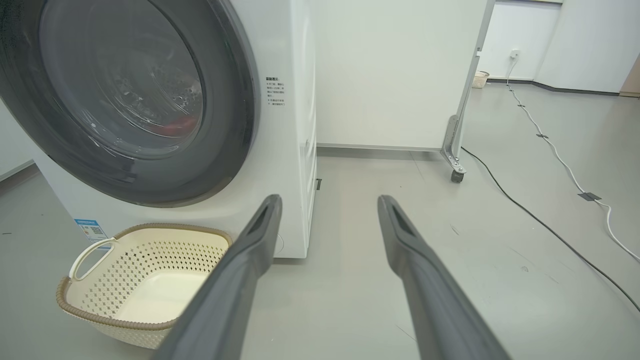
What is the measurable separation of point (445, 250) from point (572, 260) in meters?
0.335

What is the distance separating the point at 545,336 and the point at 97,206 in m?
0.985

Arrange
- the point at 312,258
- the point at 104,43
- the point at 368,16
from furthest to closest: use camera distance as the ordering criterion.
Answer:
the point at 368,16 > the point at 312,258 > the point at 104,43

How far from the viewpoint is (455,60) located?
84.8 centimetres

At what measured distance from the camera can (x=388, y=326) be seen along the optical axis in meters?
0.495

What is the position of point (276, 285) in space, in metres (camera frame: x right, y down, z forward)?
(-0.099, 0.205, 0.577)

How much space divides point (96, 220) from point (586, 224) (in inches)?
54.02

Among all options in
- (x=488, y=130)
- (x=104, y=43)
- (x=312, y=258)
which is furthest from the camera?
(x=488, y=130)

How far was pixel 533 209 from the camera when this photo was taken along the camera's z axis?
2.623 feet

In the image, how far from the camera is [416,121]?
38.40 inches

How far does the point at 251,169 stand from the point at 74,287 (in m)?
0.375

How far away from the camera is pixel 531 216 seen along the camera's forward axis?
0.774 m

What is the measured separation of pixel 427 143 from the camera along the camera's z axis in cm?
102.8

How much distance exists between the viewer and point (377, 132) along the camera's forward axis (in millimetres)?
1008

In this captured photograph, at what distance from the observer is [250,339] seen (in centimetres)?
47.4

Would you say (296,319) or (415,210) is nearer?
(296,319)

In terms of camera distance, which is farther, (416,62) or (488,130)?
(488,130)

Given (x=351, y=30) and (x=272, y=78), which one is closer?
(x=272, y=78)

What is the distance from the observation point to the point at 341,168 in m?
1.049

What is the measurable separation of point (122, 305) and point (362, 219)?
0.639 m

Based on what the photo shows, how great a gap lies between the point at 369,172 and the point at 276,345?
74.6 cm

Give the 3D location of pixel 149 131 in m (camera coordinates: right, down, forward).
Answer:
(-0.335, -0.134, 0.481)

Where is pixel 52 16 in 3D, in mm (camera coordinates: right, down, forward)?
(-408, -282, 346)
